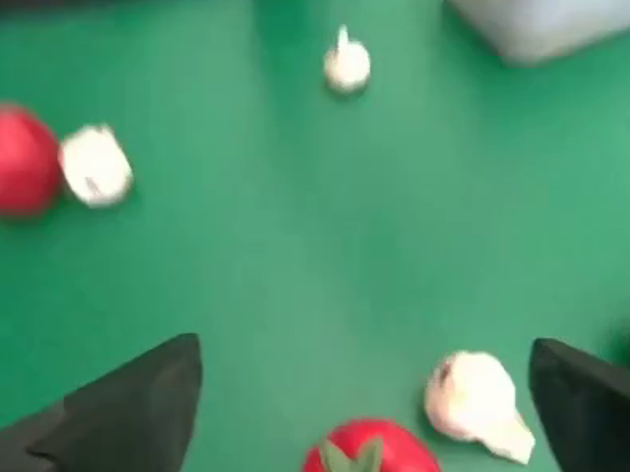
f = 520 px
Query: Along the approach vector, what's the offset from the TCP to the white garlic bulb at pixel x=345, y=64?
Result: 12.9 in
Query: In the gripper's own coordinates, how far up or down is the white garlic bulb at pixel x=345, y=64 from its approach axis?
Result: up by 2.5 in
